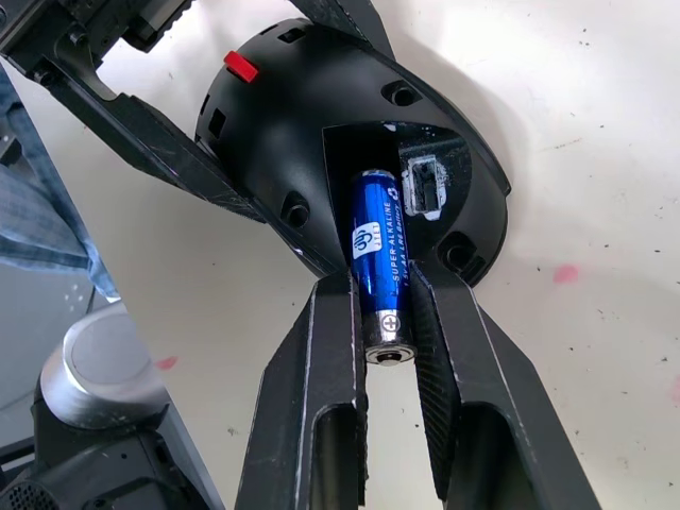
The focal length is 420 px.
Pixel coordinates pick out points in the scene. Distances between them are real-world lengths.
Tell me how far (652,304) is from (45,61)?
17.2 cm

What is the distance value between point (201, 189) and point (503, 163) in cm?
9.1

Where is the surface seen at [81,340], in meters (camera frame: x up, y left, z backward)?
(-0.070, 0.194, -0.309)

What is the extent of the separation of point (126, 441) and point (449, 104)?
32.3 centimetres

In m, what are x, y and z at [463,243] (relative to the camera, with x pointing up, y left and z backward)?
(0.001, -0.033, -0.114)

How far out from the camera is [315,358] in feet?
0.214

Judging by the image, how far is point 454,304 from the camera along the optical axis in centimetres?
7.6

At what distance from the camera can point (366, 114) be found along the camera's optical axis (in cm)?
11.3

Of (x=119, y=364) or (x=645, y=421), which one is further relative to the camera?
(x=119, y=364)

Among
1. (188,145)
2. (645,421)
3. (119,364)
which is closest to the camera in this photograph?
(645,421)

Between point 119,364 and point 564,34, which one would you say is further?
point 119,364

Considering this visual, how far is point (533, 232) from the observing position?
0.120 m

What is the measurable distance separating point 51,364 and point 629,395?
1.217ft

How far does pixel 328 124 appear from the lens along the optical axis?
115 millimetres

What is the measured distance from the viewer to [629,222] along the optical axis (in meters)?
0.112

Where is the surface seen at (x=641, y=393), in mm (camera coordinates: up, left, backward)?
(-37, -75, -104)

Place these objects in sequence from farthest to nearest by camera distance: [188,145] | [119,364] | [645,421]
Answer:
1. [119,364]
2. [188,145]
3. [645,421]

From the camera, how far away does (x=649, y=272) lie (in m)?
0.108

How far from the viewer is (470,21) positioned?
13.8 cm

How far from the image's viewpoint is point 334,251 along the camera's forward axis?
0.112 m

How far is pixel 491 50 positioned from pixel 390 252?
0.266ft

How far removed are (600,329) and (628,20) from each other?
88 mm

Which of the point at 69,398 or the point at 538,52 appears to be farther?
the point at 69,398
